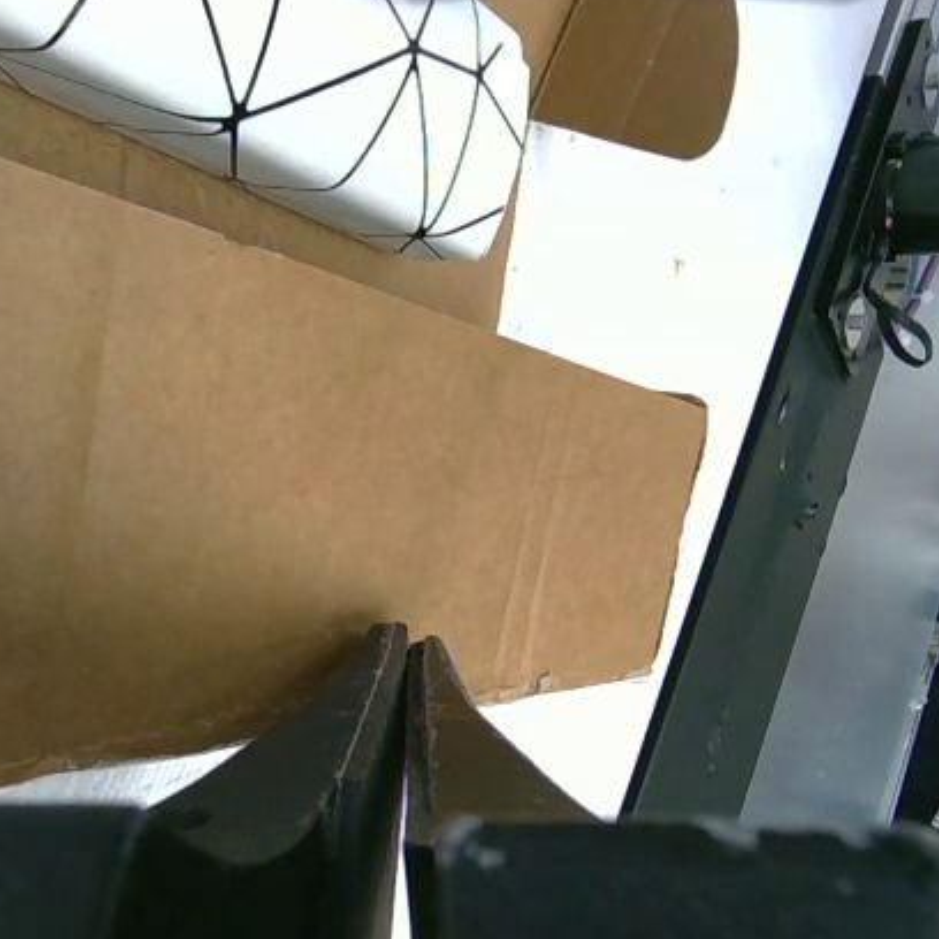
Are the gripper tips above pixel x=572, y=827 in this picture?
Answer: Yes.
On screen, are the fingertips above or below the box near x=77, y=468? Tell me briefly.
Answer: The fingertips appear below the box near x=77, y=468 in the picture.
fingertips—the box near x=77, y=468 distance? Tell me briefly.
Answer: Around 6.2 cm, I'd say.
